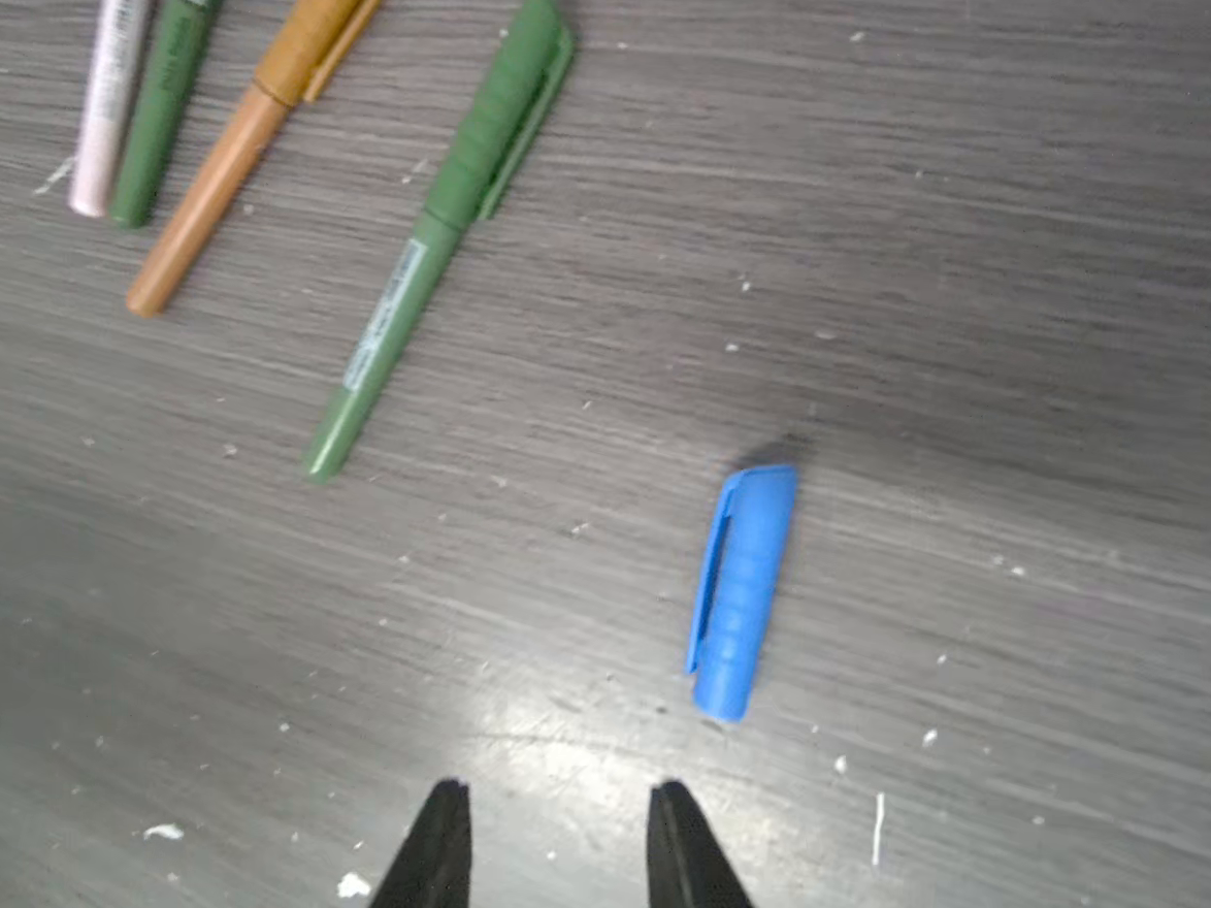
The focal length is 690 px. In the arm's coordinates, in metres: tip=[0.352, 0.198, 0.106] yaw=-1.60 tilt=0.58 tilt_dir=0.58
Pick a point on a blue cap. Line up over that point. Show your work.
Blue cap: pixel (742, 589)
Where the gripper would land: (677, 626)
Offset right in the image ≈ 0.018 m
Offset up in the image ≈ 0.013 m
Image right, in the arm's axes = (cos(yaw), sin(yaw)) = (cos(-1.60), sin(-1.60)) = (-0.029, -1.000)
Image up, in the arm's axes = (-sin(yaw), cos(yaw)) = (1.000, -0.029)
Move = offset right · image right + offset up · image up = 0.018 · (-0.029, -1.000) + 0.013 · (1.000, -0.029) = (0.012, -0.018) m
Target = tip + move = (0.352, 0.198) + (0.012, -0.018) = (0.364, 0.180) m
Length of the move = √(0.012² + (-0.018)²) = 0.022 m
Lined up to begin with (within 0.02 m)? 0.022 ≥ 0.02, so no
